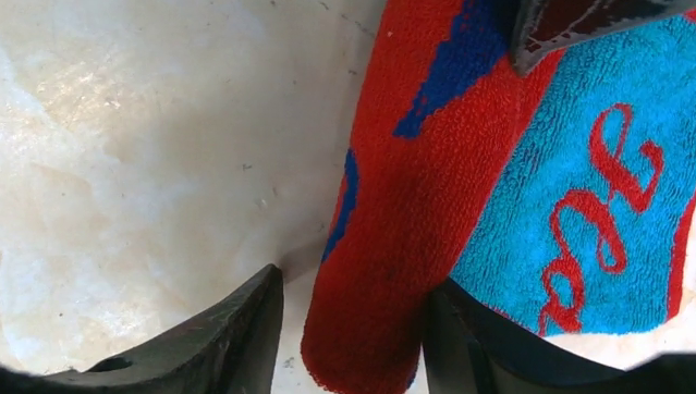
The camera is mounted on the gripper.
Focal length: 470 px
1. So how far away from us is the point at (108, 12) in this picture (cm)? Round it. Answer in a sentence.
From the lens, the point at (108, 12) is about 12 centimeters away.
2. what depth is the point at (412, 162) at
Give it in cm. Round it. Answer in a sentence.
Looking through the camera, the point at (412, 162) is about 12 centimeters away.
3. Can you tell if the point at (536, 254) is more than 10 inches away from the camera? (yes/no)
no
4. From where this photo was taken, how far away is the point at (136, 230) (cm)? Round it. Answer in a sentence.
In camera coordinates, the point at (136, 230) has a depth of 14 centimeters.
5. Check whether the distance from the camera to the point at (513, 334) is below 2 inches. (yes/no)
no
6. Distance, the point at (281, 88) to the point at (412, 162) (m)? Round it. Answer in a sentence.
The segment joining the point at (281, 88) and the point at (412, 162) has a length of 0.05 meters.
